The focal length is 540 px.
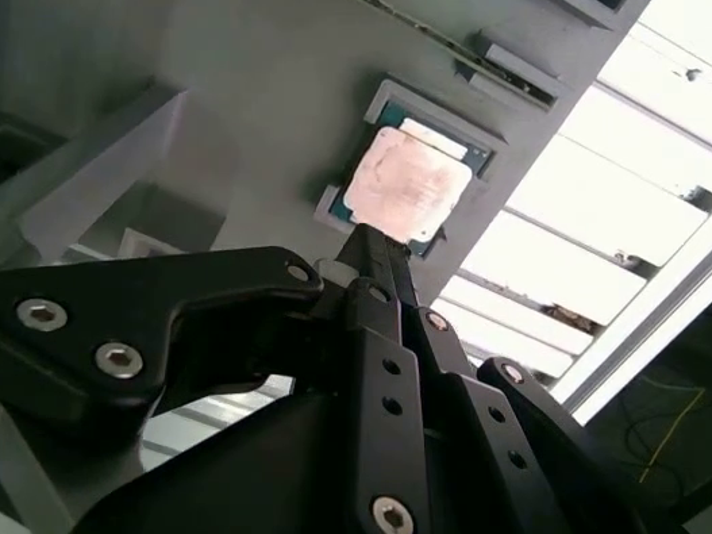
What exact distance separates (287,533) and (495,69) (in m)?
0.17

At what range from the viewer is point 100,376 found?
6.7 centimetres

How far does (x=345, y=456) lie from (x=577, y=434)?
0.06 metres

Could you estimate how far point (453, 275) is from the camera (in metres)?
0.26

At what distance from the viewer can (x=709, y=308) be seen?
118.9 centimetres

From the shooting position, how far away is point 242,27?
8.03 inches

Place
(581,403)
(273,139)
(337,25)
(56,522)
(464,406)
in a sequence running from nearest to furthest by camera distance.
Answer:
(56,522)
(464,406)
(337,25)
(273,139)
(581,403)

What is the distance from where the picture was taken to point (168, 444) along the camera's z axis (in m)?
0.33

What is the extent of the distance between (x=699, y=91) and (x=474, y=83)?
4.07 inches

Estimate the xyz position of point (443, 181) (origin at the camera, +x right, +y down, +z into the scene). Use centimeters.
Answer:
(3.5, -3.4, 21.9)

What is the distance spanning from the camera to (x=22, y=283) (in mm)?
75

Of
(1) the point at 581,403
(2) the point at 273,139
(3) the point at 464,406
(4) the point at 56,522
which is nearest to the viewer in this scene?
(4) the point at 56,522

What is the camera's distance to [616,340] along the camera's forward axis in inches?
11.20

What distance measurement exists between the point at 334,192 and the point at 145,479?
17.2cm

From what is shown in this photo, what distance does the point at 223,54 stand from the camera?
20.9cm

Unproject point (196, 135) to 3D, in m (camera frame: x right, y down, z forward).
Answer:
(-0.067, -0.055, 0.225)

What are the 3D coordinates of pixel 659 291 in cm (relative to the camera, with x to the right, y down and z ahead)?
(15.1, 1.2, 26.9)

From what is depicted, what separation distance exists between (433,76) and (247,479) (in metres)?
0.18

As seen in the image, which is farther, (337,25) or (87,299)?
(337,25)

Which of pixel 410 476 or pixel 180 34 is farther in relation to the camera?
pixel 180 34

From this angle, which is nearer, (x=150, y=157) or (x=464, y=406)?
(x=464, y=406)

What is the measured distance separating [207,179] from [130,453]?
0.18 m

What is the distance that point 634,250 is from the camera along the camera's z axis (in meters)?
0.26
